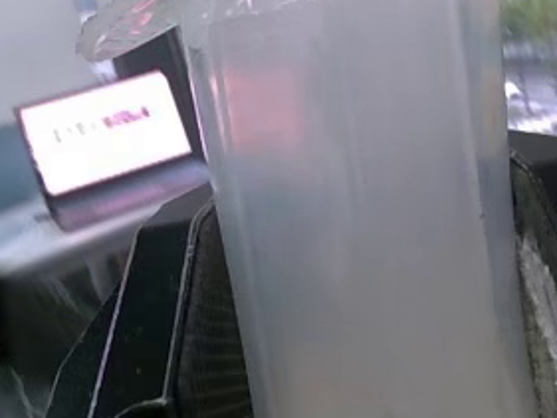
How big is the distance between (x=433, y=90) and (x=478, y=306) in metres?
0.023

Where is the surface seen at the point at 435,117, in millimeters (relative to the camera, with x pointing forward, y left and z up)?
(77, -16, 9)

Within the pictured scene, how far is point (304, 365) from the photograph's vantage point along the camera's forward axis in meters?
0.084

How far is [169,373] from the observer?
0.216ft

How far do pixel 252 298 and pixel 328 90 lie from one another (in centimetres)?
2.4

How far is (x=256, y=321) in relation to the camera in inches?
3.33

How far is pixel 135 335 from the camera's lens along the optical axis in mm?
71

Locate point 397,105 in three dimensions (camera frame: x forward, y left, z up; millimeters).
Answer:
(76, -12, 10)

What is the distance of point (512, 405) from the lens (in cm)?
8.4

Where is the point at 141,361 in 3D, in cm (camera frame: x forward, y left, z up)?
(6.7, 1.1, -1.3)

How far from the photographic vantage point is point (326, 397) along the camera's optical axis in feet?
0.277

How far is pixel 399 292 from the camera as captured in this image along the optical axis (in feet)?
0.265

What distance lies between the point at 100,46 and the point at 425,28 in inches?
1.51

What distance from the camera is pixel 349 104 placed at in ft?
0.251

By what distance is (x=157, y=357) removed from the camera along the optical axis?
6.8 centimetres

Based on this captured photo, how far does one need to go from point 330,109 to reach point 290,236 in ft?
0.045

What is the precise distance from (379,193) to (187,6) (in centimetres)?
2.7
